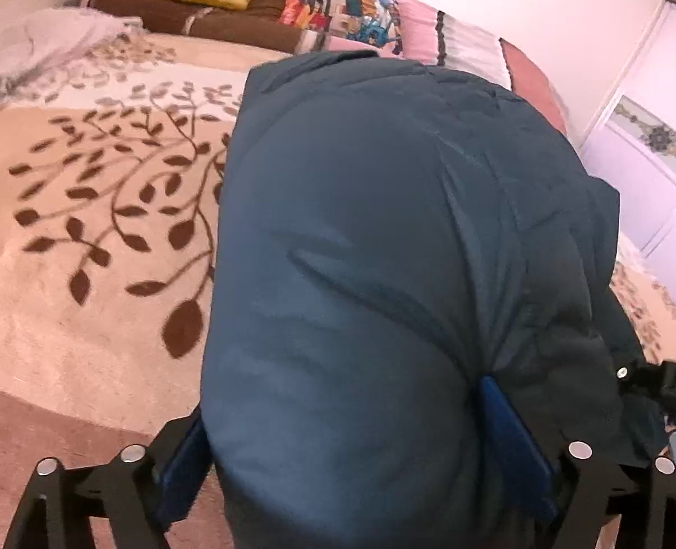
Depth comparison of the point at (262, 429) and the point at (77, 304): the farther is the point at (77, 304).
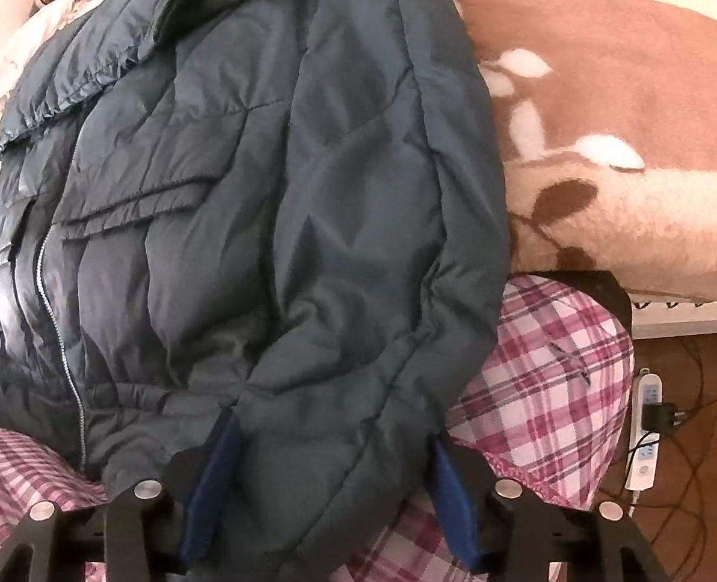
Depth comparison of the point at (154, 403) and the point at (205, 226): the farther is the point at (154, 403).
